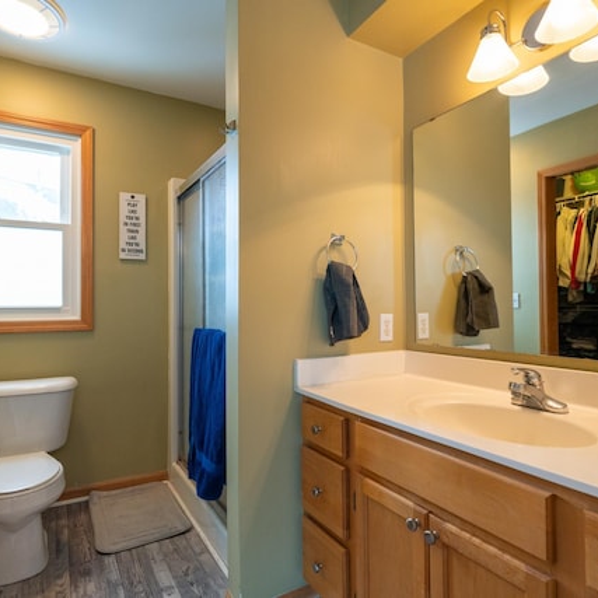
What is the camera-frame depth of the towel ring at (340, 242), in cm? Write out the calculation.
Edges: (331, 234), (354, 270)
Physical span across the view ≈ 17.6 cm
Span in pixels = √((354 − 331)² + (270 − 234)²) = 43 px
Focal length ≈ 390 px
Depth = focal length × physical span ÷ span in pixels = 390 × 17.6 ÷ 43 = 159.6 cm
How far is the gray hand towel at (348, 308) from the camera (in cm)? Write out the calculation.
Edges: (340, 261), (350, 340)
Physical span across the view ≈ 30.1 cm
Span in pixels = √((350 − 340)² + (340 − 261)²) = 80 px
Depth = focal length × physical span ÷ span in pixels = 390 × 30.1 ÷ 80 = 146.7 cm
